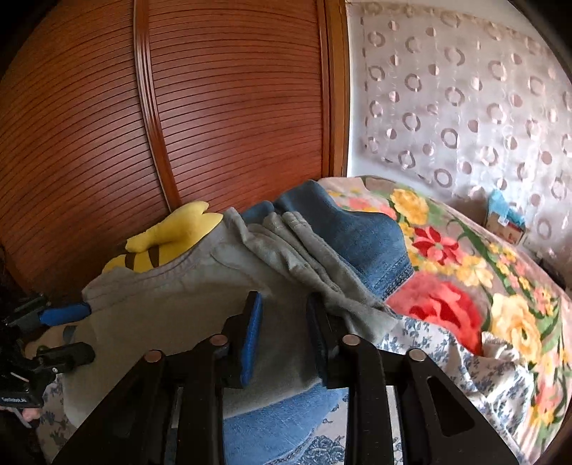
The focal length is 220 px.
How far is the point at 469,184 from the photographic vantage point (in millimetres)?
1177

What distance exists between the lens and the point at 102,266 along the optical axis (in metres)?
0.569

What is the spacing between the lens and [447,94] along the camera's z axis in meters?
0.969

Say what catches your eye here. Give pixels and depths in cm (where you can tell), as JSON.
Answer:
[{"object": "yellow plush toy", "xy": [167, 233], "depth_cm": 54.0}, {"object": "slatted wooden wardrobe door", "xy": [214, 107], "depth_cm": 61.0}, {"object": "bright floral blanket", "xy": [464, 286], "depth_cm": 57.4}, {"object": "small box", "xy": [504, 222]}]

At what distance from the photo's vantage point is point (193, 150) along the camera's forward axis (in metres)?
0.641

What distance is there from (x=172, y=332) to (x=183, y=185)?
0.651m

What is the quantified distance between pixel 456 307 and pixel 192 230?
2.485 feet

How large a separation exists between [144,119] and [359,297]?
2.227 feet

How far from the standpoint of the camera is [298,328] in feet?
0.409

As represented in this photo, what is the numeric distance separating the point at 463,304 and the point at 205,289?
70.8 centimetres

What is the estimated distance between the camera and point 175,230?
0.545 metres

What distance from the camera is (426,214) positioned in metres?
0.869

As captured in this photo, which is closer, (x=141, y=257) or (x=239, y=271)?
(x=239, y=271)

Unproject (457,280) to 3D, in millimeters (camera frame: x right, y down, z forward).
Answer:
(559, 99, 595)

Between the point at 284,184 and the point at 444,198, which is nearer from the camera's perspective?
the point at 284,184

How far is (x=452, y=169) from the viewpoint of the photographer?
123.9 centimetres

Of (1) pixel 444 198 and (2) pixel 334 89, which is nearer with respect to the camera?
(2) pixel 334 89

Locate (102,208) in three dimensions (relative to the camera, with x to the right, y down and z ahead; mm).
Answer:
(-529, -122, 506)
